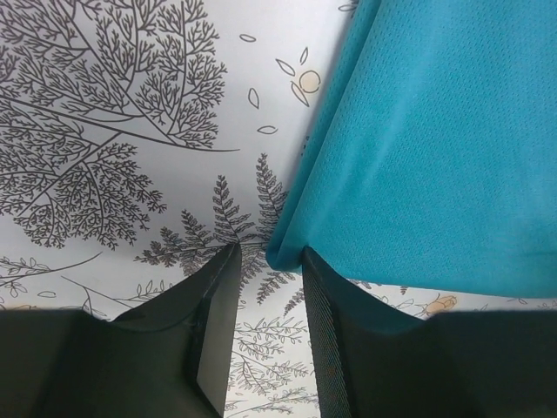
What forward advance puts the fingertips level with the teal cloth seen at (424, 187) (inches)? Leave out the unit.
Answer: 0.7
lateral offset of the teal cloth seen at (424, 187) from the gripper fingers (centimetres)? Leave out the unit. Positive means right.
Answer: 6.5
